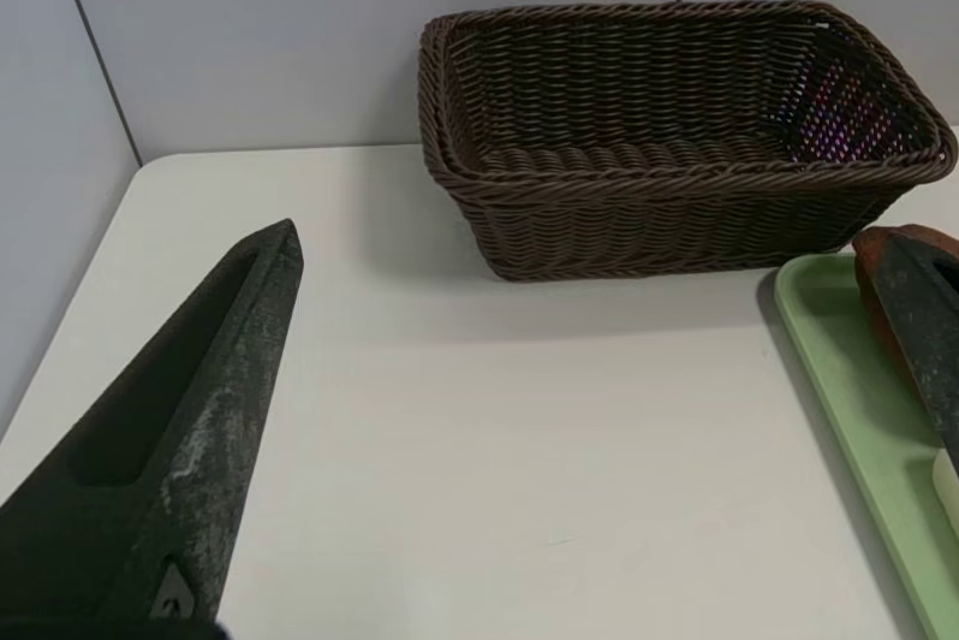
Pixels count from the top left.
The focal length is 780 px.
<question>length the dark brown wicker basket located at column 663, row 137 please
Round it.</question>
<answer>30 centimeters</answer>
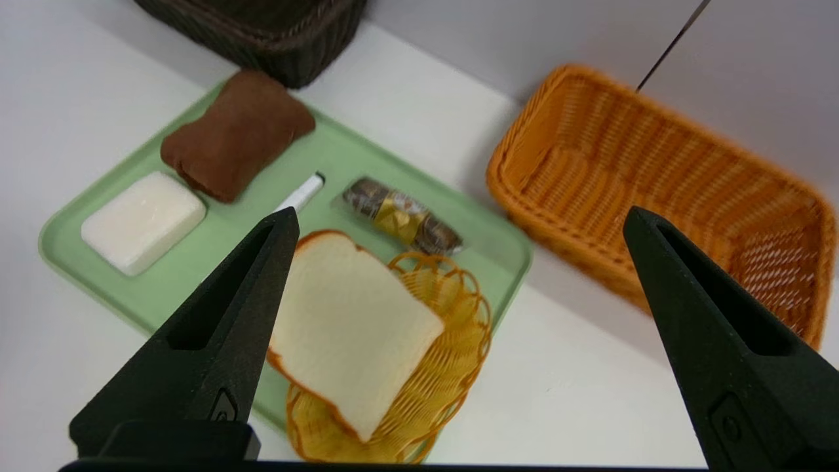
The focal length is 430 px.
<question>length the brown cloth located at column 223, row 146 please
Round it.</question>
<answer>12 centimeters</answer>
